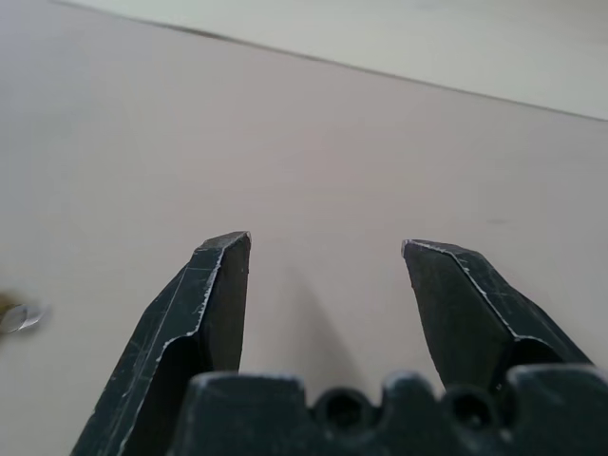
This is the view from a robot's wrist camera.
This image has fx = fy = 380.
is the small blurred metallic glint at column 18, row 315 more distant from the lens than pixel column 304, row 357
Yes.
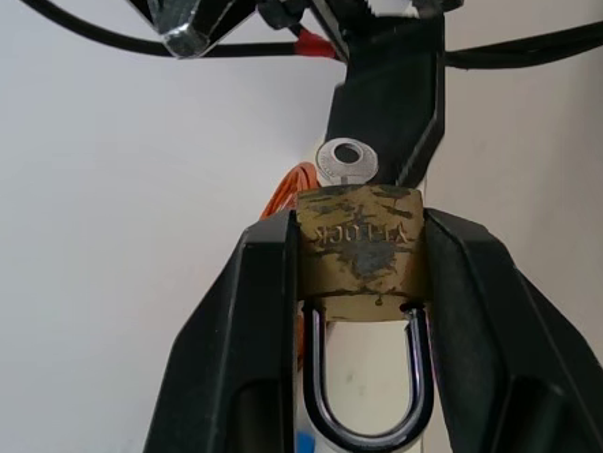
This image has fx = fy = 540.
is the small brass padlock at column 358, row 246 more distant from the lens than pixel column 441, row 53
No.
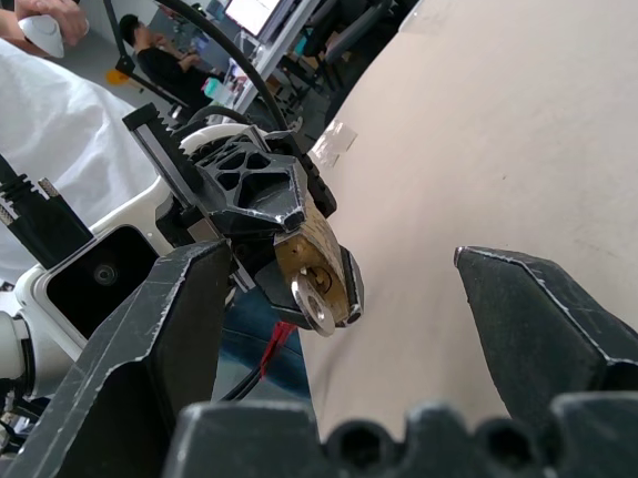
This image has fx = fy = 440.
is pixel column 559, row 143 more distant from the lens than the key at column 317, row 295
Yes.
